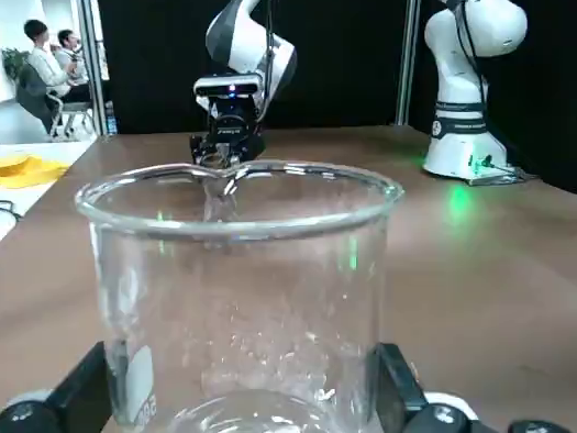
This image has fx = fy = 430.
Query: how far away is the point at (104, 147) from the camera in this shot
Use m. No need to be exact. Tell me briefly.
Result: Its depth is about 1.4 m.
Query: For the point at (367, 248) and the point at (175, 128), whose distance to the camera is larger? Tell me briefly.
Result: The point at (175, 128), by depth.
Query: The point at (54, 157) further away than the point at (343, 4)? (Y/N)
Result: N.
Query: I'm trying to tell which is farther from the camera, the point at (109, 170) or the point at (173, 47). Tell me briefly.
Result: The point at (173, 47), by depth.
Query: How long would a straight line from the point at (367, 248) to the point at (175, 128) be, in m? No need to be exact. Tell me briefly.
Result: ~1.6 m
